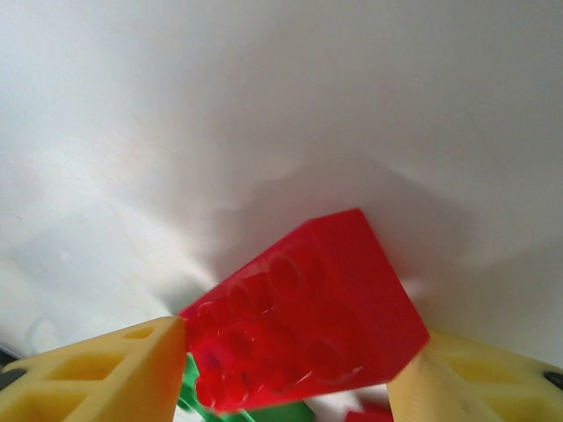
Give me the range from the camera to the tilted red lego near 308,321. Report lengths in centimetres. Approximately 6.8 centimeters.
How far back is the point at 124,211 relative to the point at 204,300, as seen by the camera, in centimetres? 2.7 centimeters behind.
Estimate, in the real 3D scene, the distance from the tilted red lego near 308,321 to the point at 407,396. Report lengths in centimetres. I get 3.1 centimeters.
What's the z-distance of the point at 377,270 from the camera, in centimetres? It's roughly 7.0 centimeters from the lens.
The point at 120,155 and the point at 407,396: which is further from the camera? That's the point at 120,155.
